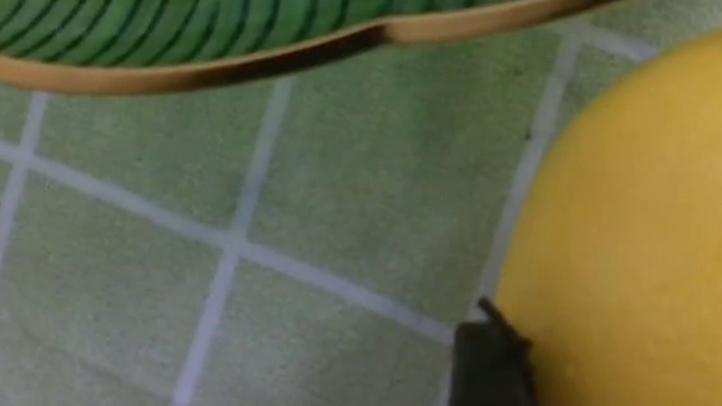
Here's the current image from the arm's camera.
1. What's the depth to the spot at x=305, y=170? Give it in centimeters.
~17 cm
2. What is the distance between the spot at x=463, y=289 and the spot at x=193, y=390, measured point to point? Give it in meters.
~0.05 m
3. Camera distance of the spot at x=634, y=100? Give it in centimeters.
~10 cm
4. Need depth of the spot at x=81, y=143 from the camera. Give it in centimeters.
~18 cm
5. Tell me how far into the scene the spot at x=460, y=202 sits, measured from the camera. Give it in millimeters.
~164 mm
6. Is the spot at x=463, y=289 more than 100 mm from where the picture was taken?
Yes
